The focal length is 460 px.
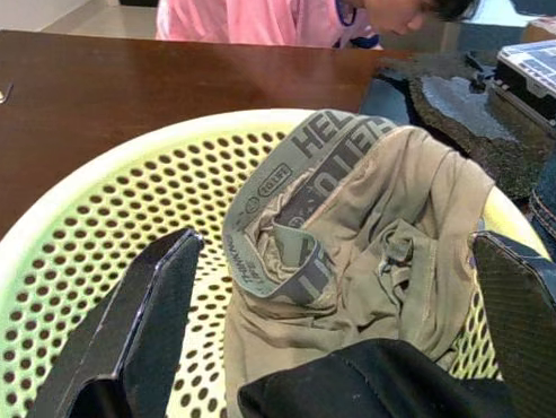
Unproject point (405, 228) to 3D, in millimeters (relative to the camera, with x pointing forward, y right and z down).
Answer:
(341, 94, 15)

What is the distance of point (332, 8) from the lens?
2.700 feet

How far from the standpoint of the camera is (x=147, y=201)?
351 mm

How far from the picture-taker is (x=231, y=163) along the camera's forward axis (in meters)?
0.379

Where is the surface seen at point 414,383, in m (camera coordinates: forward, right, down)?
(0.195, 0.057, 0.073)

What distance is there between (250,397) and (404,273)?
166mm

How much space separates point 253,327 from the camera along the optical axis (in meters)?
0.328

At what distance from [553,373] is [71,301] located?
10.81 inches

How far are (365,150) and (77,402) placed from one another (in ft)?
1.026

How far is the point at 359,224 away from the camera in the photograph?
372 millimetres

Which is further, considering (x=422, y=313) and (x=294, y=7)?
(x=294, y=7)

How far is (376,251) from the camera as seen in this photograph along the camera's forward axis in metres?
0.353

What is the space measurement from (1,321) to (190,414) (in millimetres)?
121

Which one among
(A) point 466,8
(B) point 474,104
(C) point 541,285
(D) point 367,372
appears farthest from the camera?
(A) point 466,8

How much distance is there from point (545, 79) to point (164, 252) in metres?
0.526

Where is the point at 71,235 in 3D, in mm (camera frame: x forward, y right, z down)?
(301, -129, 16)

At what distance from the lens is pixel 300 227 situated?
39.7 centimetres

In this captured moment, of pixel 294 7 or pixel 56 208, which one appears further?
pixel 294 7

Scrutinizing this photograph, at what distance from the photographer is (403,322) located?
1.023 ft

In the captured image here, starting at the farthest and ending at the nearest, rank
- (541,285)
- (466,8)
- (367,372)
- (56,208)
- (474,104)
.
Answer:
(466,8) > (474,104) > (56,208) > (367,372) > (541,285)

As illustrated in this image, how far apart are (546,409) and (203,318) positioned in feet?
0.972

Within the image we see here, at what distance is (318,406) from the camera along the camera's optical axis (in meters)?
0.182

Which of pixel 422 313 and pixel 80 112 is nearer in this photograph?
pixel 422 313
